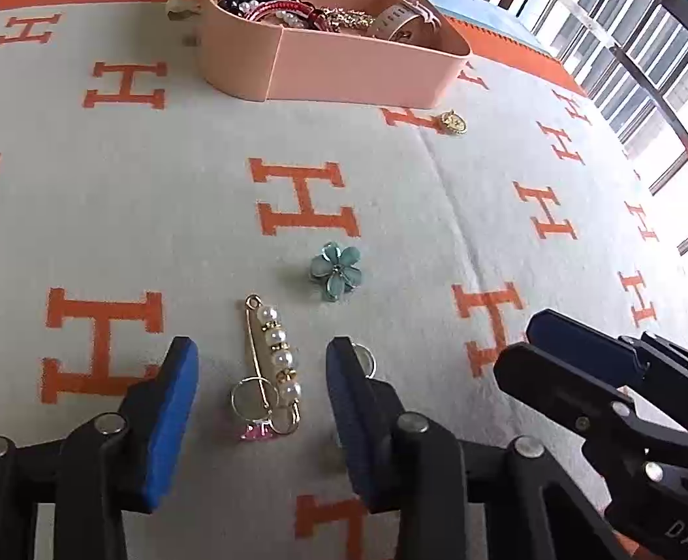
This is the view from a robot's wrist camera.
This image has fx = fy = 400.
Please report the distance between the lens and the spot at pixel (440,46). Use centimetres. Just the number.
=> 25
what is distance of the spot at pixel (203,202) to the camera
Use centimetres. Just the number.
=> 16
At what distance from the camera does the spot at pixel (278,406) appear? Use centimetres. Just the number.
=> 14
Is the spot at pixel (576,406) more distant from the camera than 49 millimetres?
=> Yes
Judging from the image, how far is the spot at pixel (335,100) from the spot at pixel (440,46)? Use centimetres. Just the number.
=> 10
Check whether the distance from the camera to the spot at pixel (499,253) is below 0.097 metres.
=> No
